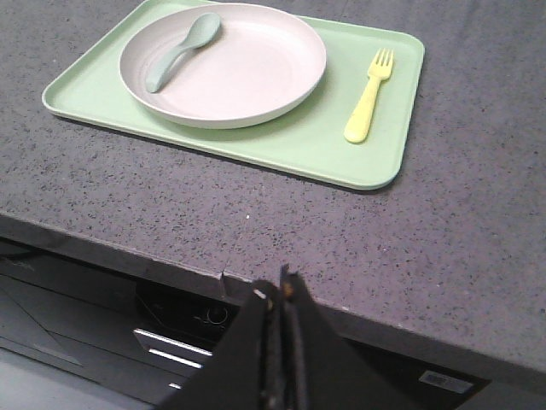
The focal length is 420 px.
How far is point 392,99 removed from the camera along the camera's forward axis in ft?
1.480

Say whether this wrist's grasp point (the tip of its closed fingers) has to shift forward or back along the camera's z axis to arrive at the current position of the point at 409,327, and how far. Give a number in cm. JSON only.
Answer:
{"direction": "forward", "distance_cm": 17.7}

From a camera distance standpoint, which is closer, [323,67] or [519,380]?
[519,380]

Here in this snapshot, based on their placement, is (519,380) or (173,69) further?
(173,69)

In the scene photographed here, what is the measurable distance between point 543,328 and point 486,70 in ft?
1.016

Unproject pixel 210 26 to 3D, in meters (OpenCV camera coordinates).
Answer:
(-0.073, -0.206, 0.515)

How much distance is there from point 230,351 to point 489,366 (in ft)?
0.914

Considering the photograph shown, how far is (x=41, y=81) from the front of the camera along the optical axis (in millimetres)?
478

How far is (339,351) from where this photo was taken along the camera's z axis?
7.7 centimetres

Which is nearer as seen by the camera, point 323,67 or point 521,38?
point 323,67

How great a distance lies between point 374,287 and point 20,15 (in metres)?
0.579

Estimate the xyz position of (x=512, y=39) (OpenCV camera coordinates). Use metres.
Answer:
(0.300, -0.193, 0.526)

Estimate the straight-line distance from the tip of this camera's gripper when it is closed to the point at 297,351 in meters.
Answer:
0.038

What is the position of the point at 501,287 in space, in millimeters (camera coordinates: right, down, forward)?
(170, 68, 313)

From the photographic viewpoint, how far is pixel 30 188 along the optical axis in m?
0.377

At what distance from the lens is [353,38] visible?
1.730ft

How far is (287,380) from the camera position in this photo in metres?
0.097

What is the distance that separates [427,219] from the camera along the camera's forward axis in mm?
352

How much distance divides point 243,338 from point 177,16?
505 millimetres

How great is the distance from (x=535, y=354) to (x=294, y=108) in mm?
295

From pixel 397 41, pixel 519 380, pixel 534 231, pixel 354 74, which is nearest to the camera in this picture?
pixel 519 380

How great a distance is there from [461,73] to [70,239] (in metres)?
0.442

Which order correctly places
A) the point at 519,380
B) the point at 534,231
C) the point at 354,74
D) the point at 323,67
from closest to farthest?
the point at 519,380 < the point at 534,231 < the point at 323,67 < the point at 354,74

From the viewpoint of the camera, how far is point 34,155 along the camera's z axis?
1.322ft

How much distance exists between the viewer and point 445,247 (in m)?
0.335

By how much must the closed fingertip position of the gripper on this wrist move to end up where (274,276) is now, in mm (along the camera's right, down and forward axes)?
(0, 30, 203)

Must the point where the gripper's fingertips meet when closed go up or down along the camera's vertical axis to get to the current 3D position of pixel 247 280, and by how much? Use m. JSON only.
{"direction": "down", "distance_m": 0.033}
